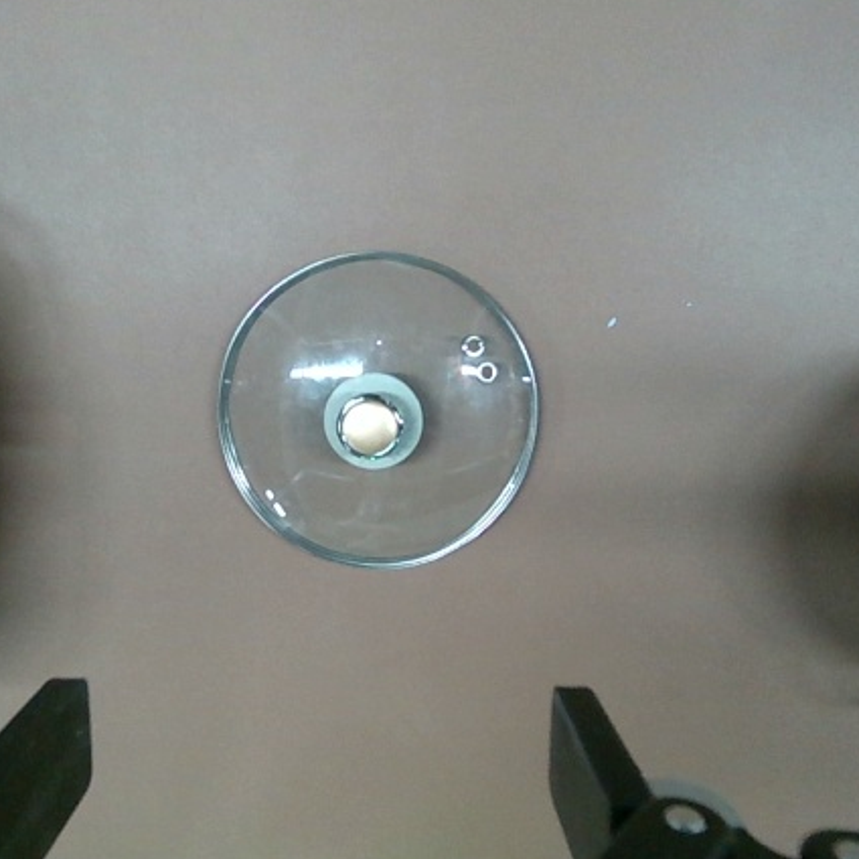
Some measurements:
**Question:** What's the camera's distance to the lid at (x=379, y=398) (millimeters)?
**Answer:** Somewhere near 543 mm.

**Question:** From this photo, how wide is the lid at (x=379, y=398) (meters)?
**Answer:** Maybe 0.240 m.

